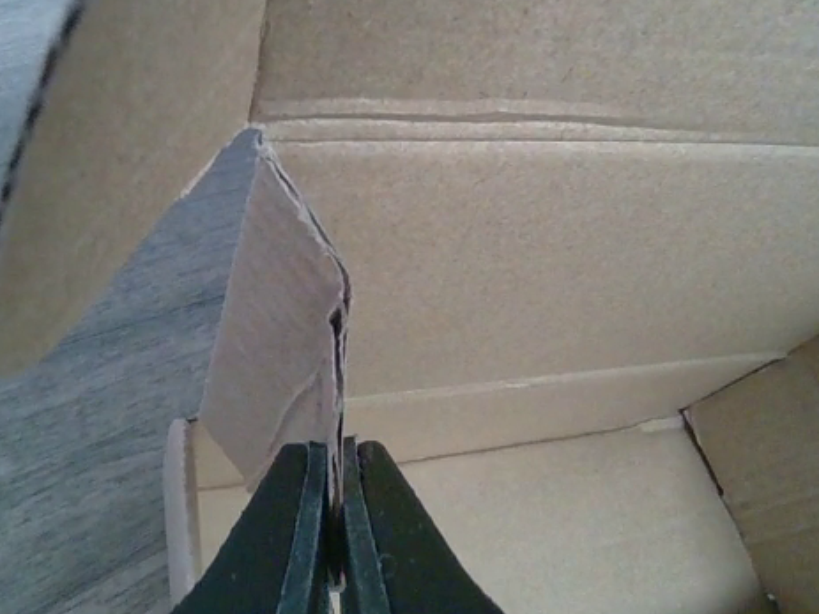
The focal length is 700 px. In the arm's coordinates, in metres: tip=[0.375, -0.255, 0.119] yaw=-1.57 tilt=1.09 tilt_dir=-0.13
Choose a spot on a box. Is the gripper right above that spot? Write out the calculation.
Box: pixel (552, 57)
Spot straight below the gripper: (232, 607)
Offset right in the picture ≈ 0.016 m
Offset up in the picture ≈ 0.039 m
Picture right, in the arm's axes = (cos(yaw), sin(yaw)) = (cos(-1.57), sin(-1.57)) = (0.001, -1.000)
Picture up, in the arm's axes = (-sin(yaw), cos(yaw)) = (1.000, 0.001)
Move = offset right × picture right + offset up × picture up = 0.016 × (0.001, -1.000) + 0.039 × (1.000, 0.001) = (0.039, -0.016) m
New position = tip + move = (0.375, -0.255) + (0.039, -0.016) = (0.414, -0.271) m
Length of the move = √(0.039² + (-0.016)²) = 0.042 m
Lined up (within 0.02 m)? 0.042 ≥ 0.02, so no
